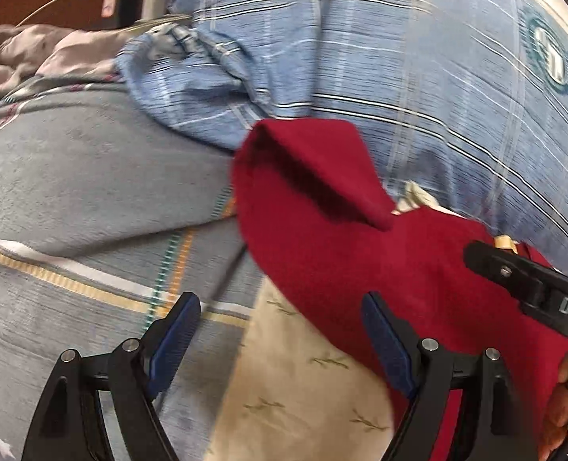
1. Do you think the point at (x=314, y=168) or the point at (x=358, y=75) is closer to the camera?
the point at (x=314, y=168)
2. What's the range from the camera to the point at (x=200, y=61)?
0.196 m
3. How far is it from the point at (x=332, y=123) over to the point at (x=394, y=106)?
0.079 m
4. camera to the point at (x=227, y=324) distance pls
0.162 m
